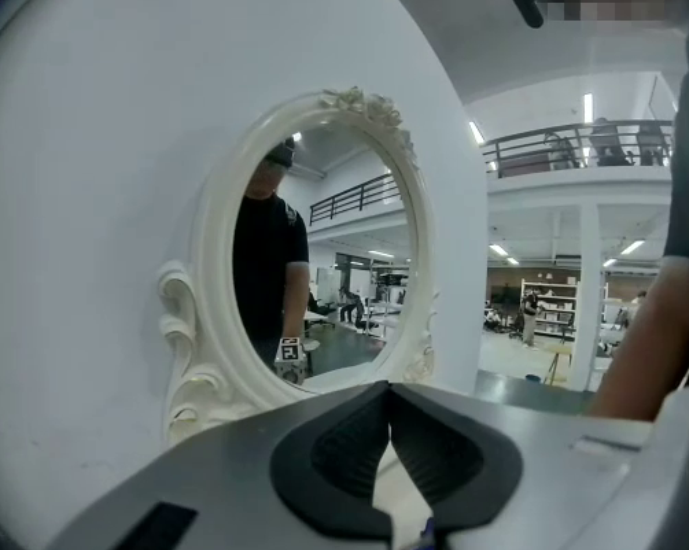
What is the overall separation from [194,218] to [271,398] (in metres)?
0.276

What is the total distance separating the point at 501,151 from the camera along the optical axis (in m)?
2.460

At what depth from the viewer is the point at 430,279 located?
1.820ft

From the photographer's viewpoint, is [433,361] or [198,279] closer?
[198,279]

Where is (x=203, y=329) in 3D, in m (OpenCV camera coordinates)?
(-0.181, 0.068, 0.242)

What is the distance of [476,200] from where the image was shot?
925 mm

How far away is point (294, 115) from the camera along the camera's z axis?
0.294m

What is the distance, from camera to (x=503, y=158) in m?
2.464

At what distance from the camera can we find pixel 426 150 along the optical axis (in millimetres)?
565

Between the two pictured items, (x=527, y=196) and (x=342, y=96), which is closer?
(x=342, y=96)

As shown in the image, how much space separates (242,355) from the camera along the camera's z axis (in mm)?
267

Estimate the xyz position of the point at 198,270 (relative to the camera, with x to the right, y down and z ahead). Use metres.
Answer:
(-0.181, -0.006, 0.237)

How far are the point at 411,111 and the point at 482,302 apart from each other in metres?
1.014

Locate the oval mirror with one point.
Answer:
[317,269]

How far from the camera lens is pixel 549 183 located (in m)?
1.750

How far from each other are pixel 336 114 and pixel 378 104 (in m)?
0.111

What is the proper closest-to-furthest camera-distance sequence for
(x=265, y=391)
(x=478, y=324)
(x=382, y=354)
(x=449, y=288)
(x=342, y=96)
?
1. (x=265, y=391)
2. (x=342, y=96)
3. (x=382, y=354)
4. (x=449, y=288)
5. (x=478, y=324)

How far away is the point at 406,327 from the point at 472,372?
80.3cm
